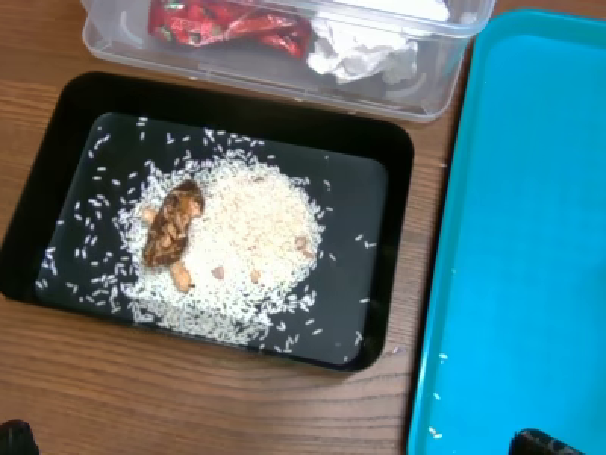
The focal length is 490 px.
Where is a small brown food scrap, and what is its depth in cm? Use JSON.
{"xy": [184, 205], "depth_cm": 36.7}
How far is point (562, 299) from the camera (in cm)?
35.5
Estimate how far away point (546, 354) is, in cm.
34.5
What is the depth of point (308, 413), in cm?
34.0
